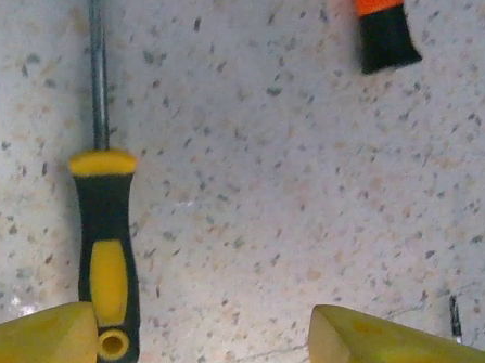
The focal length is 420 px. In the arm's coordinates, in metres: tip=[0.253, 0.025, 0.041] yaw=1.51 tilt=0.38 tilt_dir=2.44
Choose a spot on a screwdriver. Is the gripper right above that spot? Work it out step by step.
Screwdriver: at (105, 259)
Spot straight below the gripper: (176, 268)
Error right in the image ≈ -0.021 m
Error up in the image ≈ 0.010 m
Image right, in the arm's axes = (cos(yaw), sin(yaw)) = (cos(1.51), sin(1.51)) = (0.061, 0.998)
Image up, in the arm's axes = (-sin(yaw), cos(yaw)) = (-0.998, 0.061)
Move = error right × image right + error up × image up = -0.021 × (0.061, 0.998) + 0.010 × (-0.998, 0.061) = (-0.011, -0.020) m
Target = tip + move = (0.253, 0.025) + (-0.011, -0.020) = (0.242, 0.005) m
Length of the move = √((-0.011)² + (-0.020)²) = 0.023 m
Lined up (within 0.02 m)? 0.023 ≥ 0.02, so no
